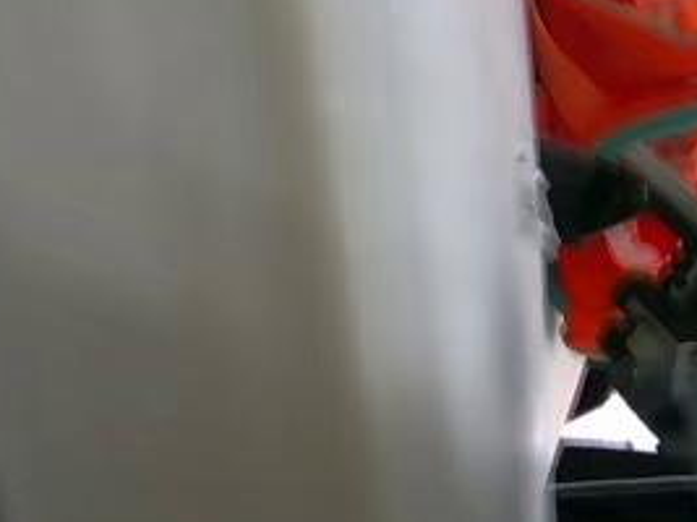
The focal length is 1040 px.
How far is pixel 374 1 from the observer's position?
0.067 metres

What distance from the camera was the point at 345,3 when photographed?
6.4 cm

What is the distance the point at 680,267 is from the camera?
26.4 cm

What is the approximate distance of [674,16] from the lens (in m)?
0.391

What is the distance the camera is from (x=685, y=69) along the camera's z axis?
1.210 ft

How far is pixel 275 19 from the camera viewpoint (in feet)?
0.204

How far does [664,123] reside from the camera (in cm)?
36.3
